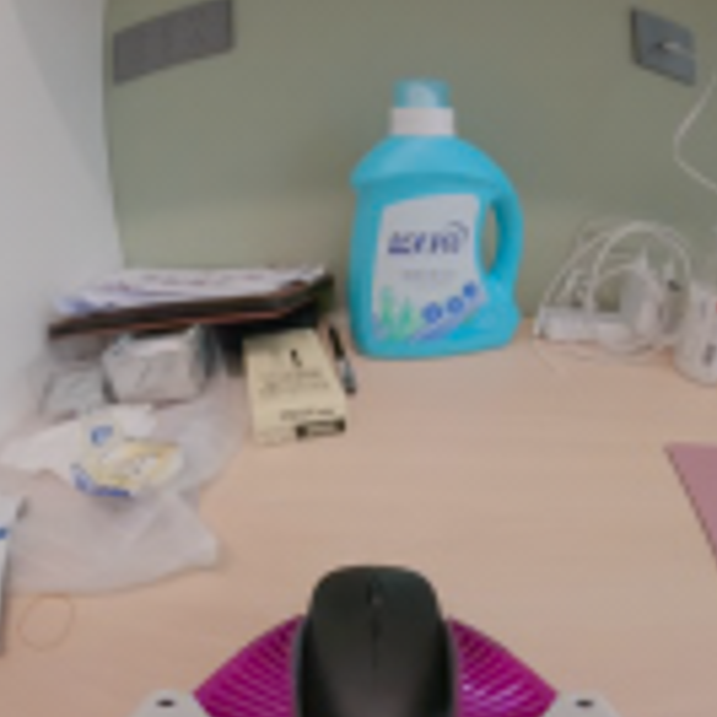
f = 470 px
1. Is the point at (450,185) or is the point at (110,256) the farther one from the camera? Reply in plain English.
Ranking the point at (450,185) and the point at (110,256) by depth, the farther comes out as the point at (110,256).
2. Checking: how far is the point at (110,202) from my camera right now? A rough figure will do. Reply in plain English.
The camera sees the point at (110,202) at a depth of 56 centimetres.
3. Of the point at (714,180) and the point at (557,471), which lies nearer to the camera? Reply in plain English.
For the point at (714,180) versus the point at (557,471), closer to the camera is the point at (557,471).
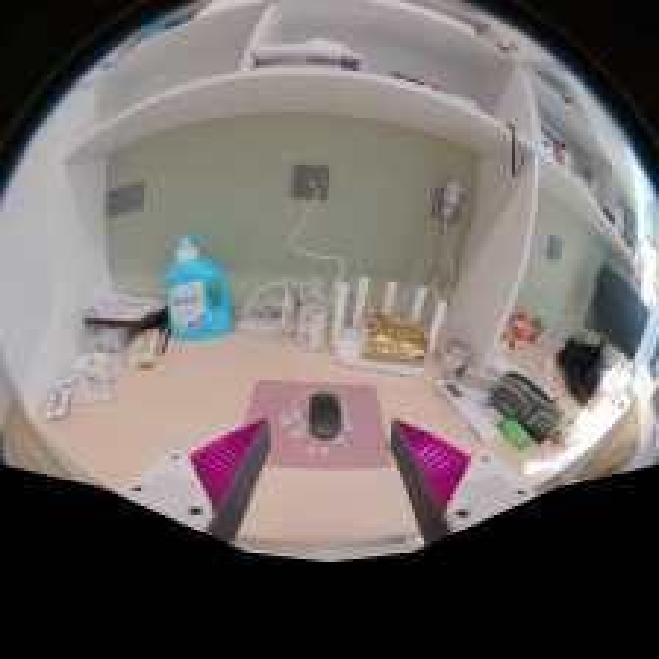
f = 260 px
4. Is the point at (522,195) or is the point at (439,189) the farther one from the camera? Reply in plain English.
Ranking the point at (522,195) and the point at (439,189) by depth, the farther comes out as the point at (439,189).
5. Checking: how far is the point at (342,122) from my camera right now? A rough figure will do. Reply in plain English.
The camera sees the point at (342,122) at a depth of 49 centimetres.
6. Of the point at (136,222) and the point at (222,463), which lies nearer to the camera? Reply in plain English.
For the point at (136,222) versus the point at (222,463), closer to the camera is the point at (222,463).
